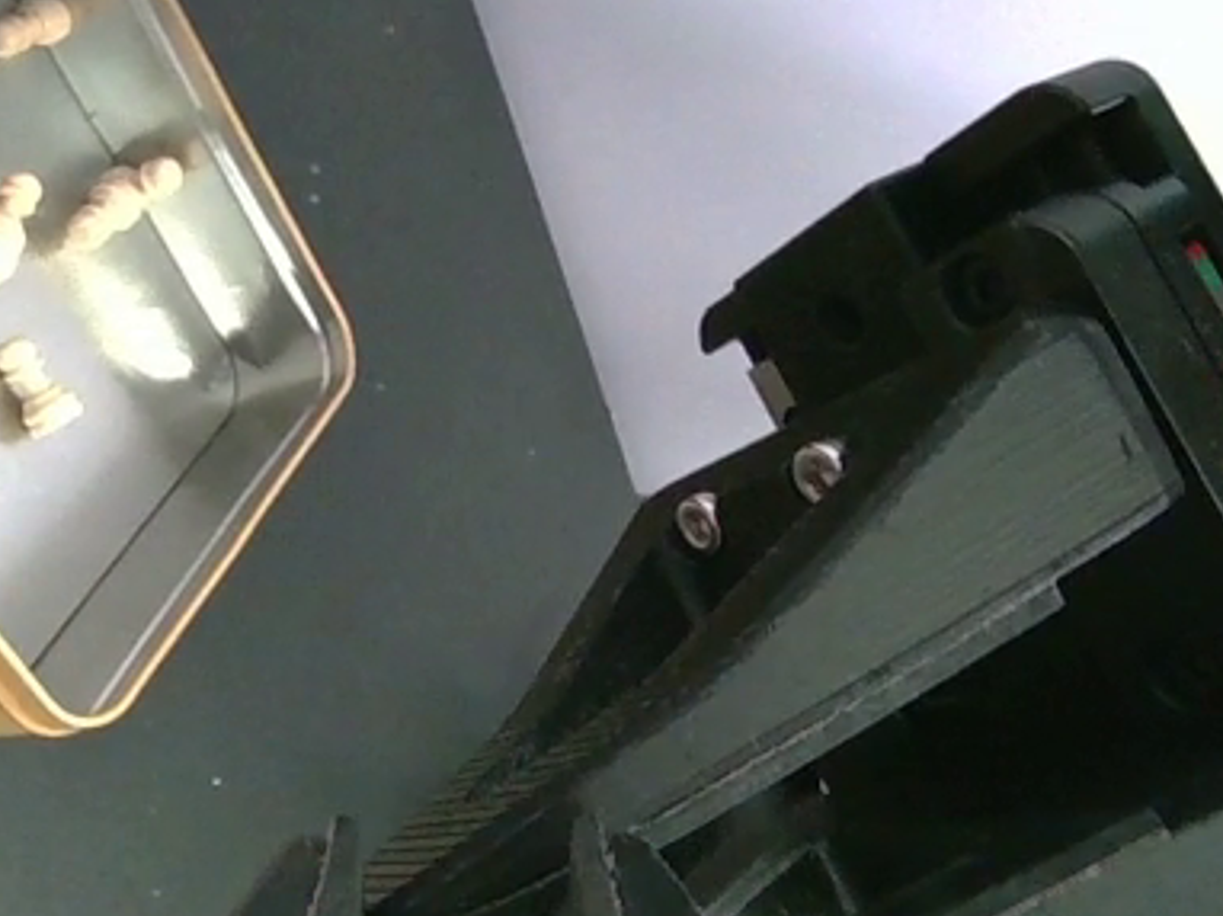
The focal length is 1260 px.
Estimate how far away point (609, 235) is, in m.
0.767
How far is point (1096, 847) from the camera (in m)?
0.101
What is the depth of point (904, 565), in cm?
10.1
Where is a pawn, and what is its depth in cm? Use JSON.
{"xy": [49, 408], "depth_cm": 35.6}
